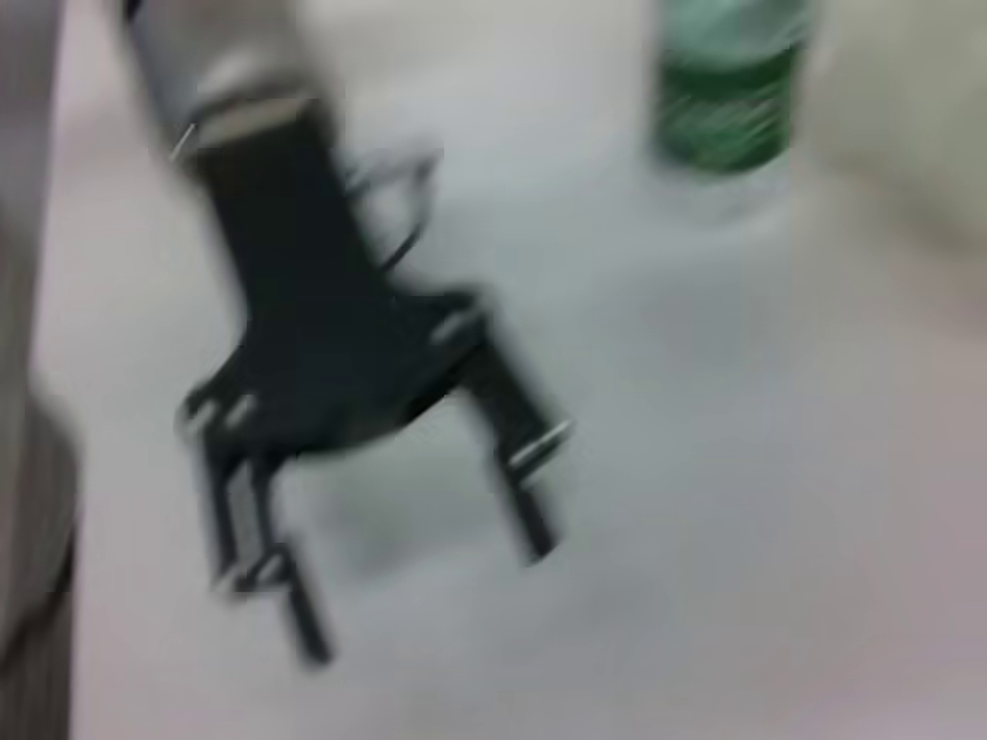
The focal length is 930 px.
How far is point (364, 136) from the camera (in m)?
0.47
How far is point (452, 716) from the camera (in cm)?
30.5
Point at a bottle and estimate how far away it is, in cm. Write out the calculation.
Pixel: (725, 85)
Edges: (657, 82), (791, 89)
Size in the image = √((791 − 657)² + (89 − 82)²) = 134 px
Physical size ≈ 5.1 cm
Distance from the camera = focal length × physical size / size in the image = 930 × 5.1 / 134 = 35.4 cm
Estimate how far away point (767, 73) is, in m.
0.34
